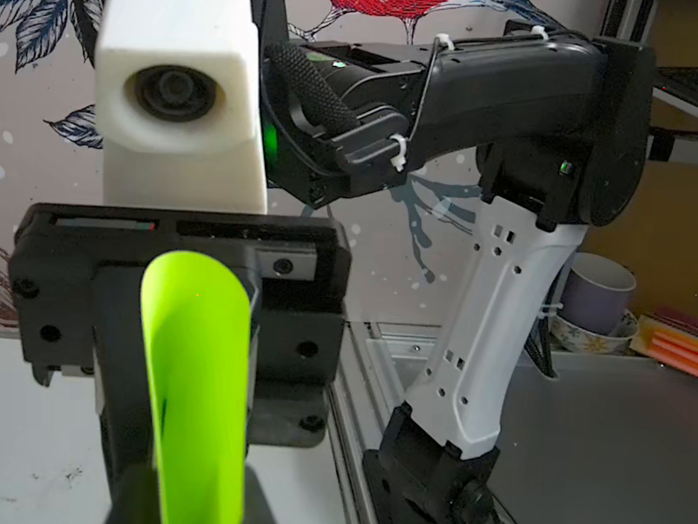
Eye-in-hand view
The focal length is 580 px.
> Taking 200cm as the threshold, is the surface at 651,426 beyond it from the camera? (Y/N)
N
> What distance separates the surface at 116,303 from the camera (cm)?
approx. 14.7cm
> Tell me the distance from the viewpoint to the surface at 495,368. Use cm.
approx. 52.5cm
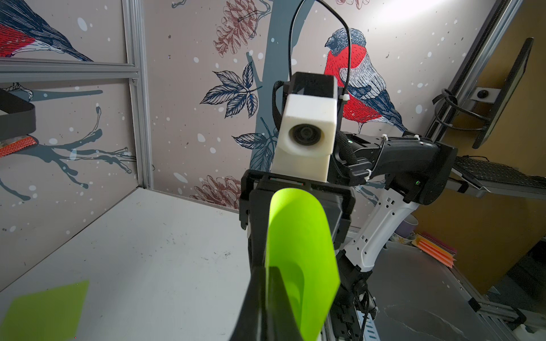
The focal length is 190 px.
> Taking 100cm as the threshold, is the surface at 358,81 beyond it from the camera? (Y/N)
N
> What distance separates the surface at 401,169 from the camera (cm)?
approx. 34.8cm
> Tell me the distance from the viewpoint to the surface at 184,153. Use cm.
approx. 77.1cm
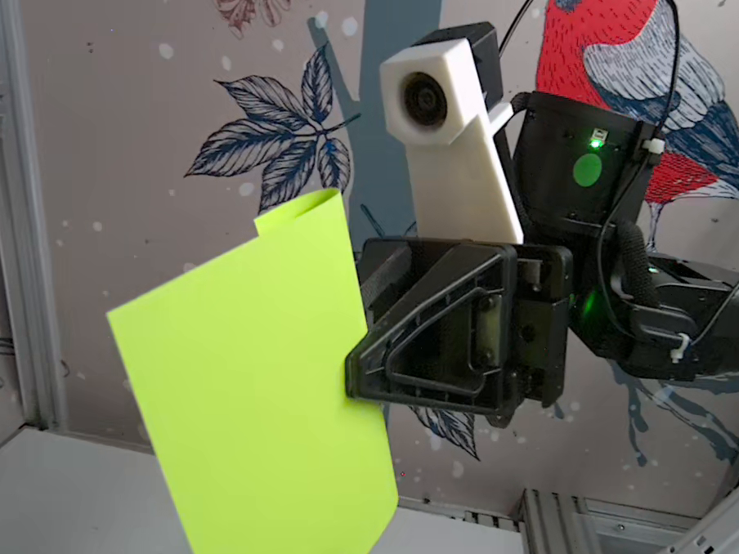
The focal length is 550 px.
> Taking 40cm as the threshold, is the surface at 91,121 beyond it from the camera? (Y/N)
Y
> What distance separates the surface at 135,207 from the camera (cm)?
approx. 73.6cm
> Tell me the distance from the viewpoint to the surface at 618,488. Use cm.
approx. 76.6cm
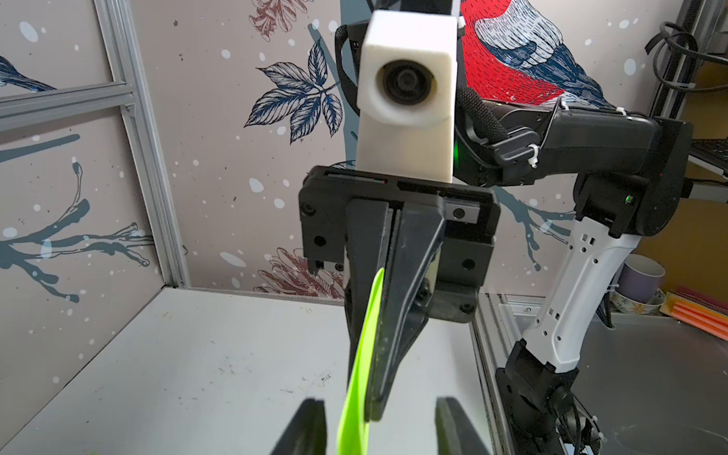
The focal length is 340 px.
> Taking 30cm as the threshold, is the surface at 146,337 beyond it from the camera? (Y/N)
Y
> What distance separates the surface at 455,419 from the camera (cm)?
approx. 8.5cm
> Tell me the distance from the viewpoint to the surface at 134,454. Use cm.
approx. 52.1cm
